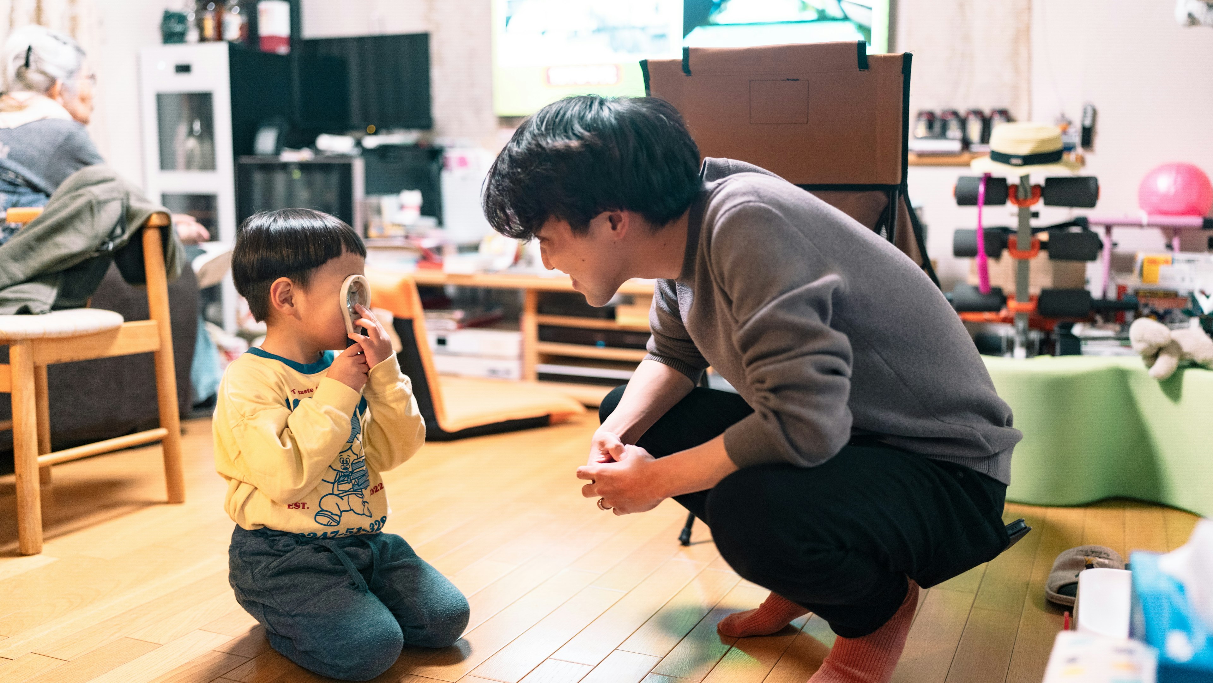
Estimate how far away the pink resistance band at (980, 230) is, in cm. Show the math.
Edges: (983, 172), (983, 294)
Actual size ~ 34.4 cm
Apparent size = 294 - 172 = 122 px
Focal length ~ 930 px
Depth = focal length * actual size / apparent size = 930 * 34.4 / 122 = 262.2 cm
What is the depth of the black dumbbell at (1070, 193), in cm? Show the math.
Edges: (1042, 192), (1099, 192)
Actual size ~ 14.2 cm
Apparent size = 1099 - 1042 = 57 px
Depth = focal length * actual size / apparent size = 930 * 14.2 / 57 = 231.7 cm
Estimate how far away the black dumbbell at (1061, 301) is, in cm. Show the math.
Edges: (1037, 302), (1092, 303)
Actual size ~ 14.5 cm
Apparent size = sqrt((1092 - 1037)**2 + (303 - 302)**2) = 55 px
Depth = focal length * actual size / apparent size = 930 * 14.5 / 55 = 245.2 cm
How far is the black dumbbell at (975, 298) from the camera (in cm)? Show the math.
Edges: (948, 298), (1005, 297)
Actual size ~ 16.4 cm
Apparent size = sqrt((1005 - 948)**2 + (298 - 297)**2) = 57 px
Depth = focal length * actual size / apparent size = 930 * 16.4 / 57 = 267.6 cm
